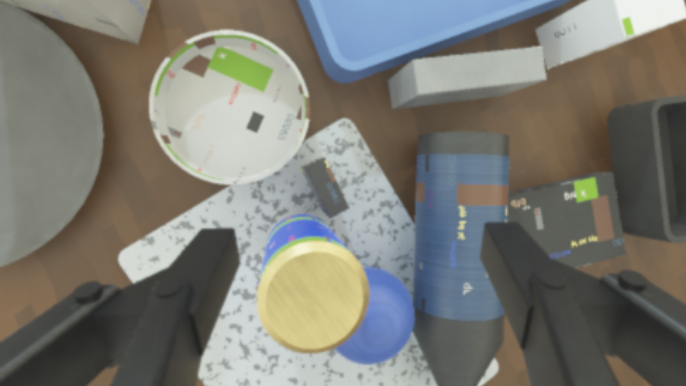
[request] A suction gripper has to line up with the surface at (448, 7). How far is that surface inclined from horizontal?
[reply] Roughly 0 deg
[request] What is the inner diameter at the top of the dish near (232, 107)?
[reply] Roughly 10 cm
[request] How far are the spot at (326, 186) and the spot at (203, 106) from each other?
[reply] Roughly 11 cm
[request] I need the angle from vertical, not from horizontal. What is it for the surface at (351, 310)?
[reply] Roughly 89 deg
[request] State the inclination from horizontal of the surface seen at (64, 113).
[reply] Roughly 0 deg
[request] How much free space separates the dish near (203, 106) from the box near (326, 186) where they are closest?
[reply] Roughly 1 cm
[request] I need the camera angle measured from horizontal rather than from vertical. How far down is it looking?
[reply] Roughly 81 deg
